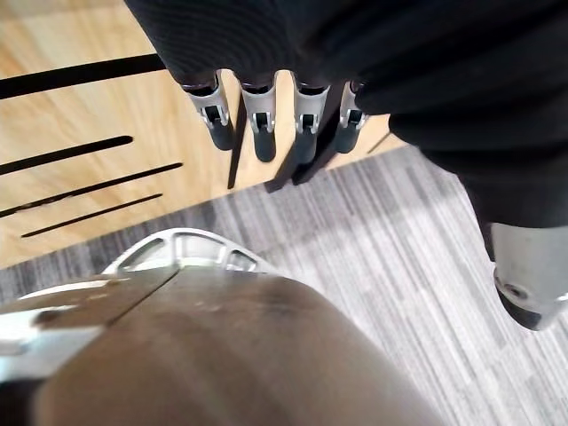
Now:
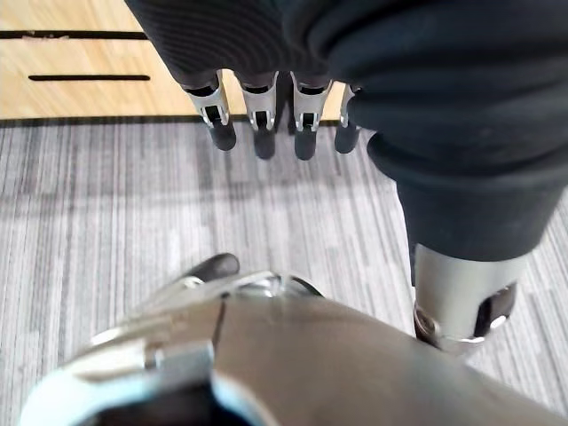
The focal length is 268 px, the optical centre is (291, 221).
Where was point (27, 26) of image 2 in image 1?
[22, 203]
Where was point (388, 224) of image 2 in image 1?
[409, 252]
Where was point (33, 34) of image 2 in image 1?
[29, 206]
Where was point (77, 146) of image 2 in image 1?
[79, 265]
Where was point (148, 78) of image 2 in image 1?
[160, 195]
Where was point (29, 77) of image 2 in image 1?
[22, 236]
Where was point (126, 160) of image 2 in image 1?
hidden
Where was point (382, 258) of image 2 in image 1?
[413, 287]
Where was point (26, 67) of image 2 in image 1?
[19, 231]
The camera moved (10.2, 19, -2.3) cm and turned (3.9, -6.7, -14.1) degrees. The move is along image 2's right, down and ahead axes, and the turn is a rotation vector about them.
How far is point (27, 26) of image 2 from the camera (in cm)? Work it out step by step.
Same point in image 1: (22, 203)
Lens distortion: too large to triangulate
Estimated depth ≈ 34.5 cm
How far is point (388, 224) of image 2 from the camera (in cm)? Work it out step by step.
Same point in image 1: (409, 252)
Lens distortion: small
Without the rotation = (409, 252) rotated by (-3.9, 6.7, 14.1) degrees = (436, 307)
Parallax in y = 307 − 224 = 83 px
Pixels from centre = 307 − 221 = 86 px
Depth = (focal length × move down − pixels from centre × move ahead) ÷ parallax = (268 × 19 − 86 × (-2.3)) ÷ 83 = (5092 − (-197.8)) ÷ 83 = 5289.8 ÷ 83 = 63.7 cm
